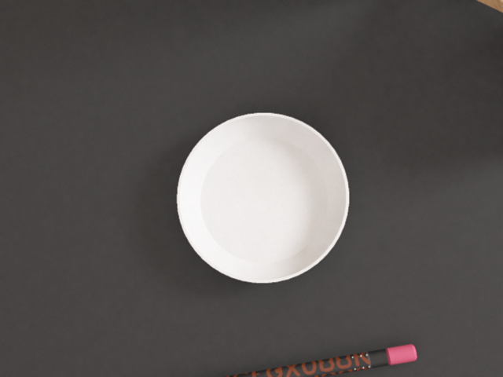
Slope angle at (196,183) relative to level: 42°
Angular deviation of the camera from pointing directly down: 10°
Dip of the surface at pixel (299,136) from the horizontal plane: 46°
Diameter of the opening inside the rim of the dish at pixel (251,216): 76 mm
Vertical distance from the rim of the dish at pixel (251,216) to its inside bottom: 10 mm
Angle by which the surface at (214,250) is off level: 44°
